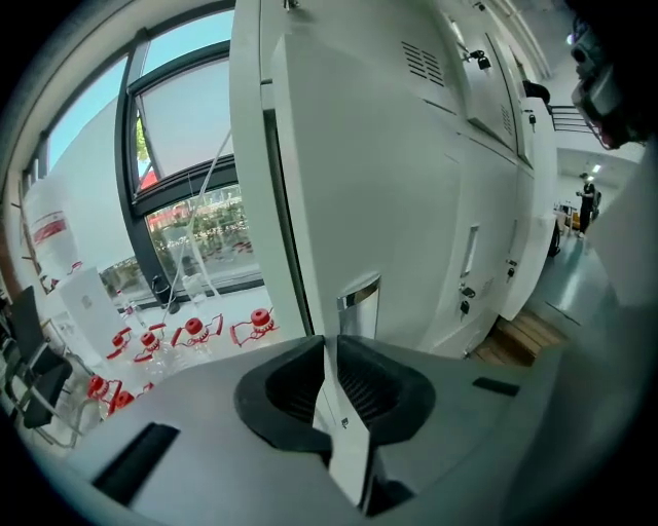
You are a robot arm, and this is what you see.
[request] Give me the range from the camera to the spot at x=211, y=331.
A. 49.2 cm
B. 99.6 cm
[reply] A
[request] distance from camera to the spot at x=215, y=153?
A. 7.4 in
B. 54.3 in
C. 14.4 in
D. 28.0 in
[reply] D
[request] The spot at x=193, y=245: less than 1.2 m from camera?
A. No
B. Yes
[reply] B
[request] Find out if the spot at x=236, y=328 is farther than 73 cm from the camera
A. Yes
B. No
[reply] B
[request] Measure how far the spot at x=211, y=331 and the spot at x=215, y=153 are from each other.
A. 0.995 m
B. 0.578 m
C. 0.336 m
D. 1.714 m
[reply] A
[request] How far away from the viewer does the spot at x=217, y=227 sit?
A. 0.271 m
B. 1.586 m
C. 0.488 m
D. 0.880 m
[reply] D
